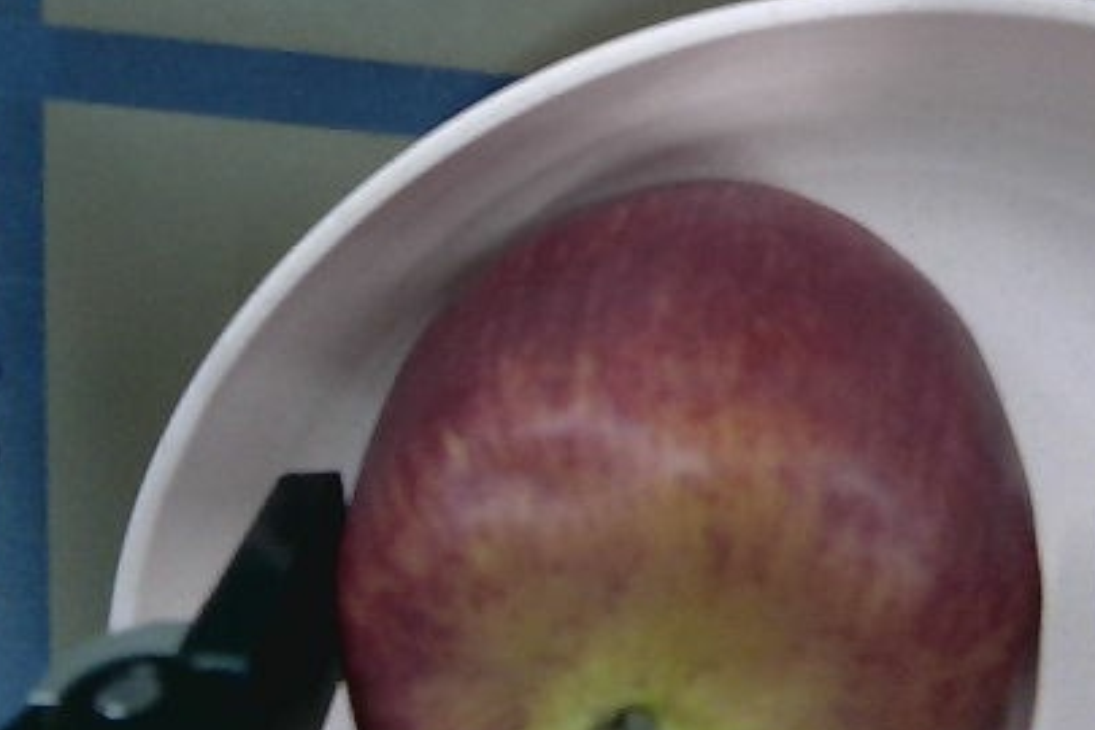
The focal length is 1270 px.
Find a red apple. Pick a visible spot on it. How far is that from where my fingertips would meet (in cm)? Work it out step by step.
Where the fingertips would meet: at (724, 504), depth: about 15.9 cm
Red apple: at (693, 552), depth: about 10.7 cm
Forward = object depth - fingertip depth = 10.7 - 15.9 = -5.2 cm
Right of the fingertips: about -0.6 cm
Down from the fingertips: about -0.9 cm
Total distance = sqrt(forward^2 + right^2 + down^2) = sqrt((-5.2)^2 + (-0.6)^2 + (-0.9)^2) = 5.3 cm
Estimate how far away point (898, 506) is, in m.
0.108
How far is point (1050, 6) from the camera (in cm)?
13.4
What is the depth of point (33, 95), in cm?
16.3
